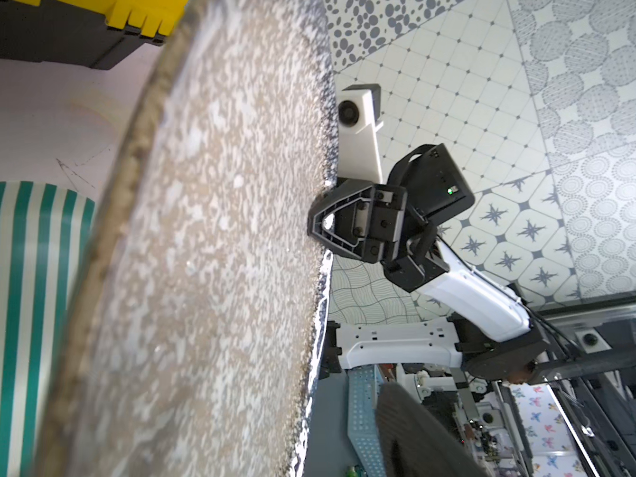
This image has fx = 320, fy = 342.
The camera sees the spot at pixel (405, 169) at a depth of 15.5 inches.
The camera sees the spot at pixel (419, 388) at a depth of 57.6 inches.
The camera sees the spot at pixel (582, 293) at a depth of 32.5 inches.
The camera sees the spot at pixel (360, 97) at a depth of 11.2 inches.
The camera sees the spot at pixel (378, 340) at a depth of 24.0 inches.
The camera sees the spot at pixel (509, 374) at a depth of 22.6 inches.
